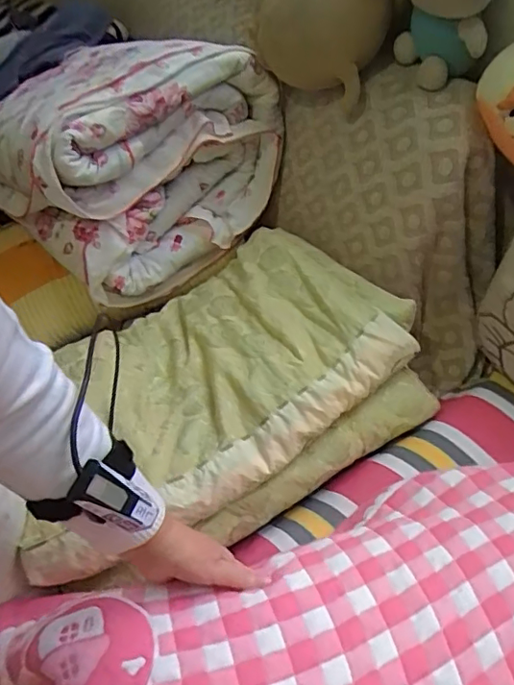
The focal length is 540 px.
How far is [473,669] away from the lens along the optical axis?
0.454 m

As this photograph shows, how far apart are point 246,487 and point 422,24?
0.681 m

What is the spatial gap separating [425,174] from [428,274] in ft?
0.519

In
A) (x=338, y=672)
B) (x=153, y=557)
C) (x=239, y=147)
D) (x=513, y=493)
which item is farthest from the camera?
(x=239, y=147)

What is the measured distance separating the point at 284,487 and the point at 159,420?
0.185m

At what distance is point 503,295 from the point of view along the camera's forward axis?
29.04 inches

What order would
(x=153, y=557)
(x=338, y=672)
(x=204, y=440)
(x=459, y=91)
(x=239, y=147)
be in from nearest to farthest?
(x=338, y=672)
(x=153, y=557)
(x=204, y=440)
(x=459, y=91)
(x=239, y=147)

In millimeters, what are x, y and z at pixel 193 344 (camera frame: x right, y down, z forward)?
(-92, 2, 785)

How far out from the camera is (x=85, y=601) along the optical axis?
54.3cm

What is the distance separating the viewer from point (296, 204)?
964 millimetres

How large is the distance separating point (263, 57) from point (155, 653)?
0.841 m

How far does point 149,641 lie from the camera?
486 millimetres

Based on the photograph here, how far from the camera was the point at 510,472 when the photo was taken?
2.037ft

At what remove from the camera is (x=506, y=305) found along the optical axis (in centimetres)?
73.7

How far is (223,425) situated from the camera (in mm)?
695

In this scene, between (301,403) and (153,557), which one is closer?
(153,557)

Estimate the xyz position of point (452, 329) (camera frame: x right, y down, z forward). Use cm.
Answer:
(32.2, -2.2, 88.0)

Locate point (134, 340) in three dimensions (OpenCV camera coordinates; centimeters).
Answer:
(-18.3, -0.3, 81.0)

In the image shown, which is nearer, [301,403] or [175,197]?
[301,403]

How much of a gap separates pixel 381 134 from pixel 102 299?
1.697ft

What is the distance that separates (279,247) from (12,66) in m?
0.635

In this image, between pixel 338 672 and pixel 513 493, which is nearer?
pixel 338 672

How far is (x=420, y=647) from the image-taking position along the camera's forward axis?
1.518 ft
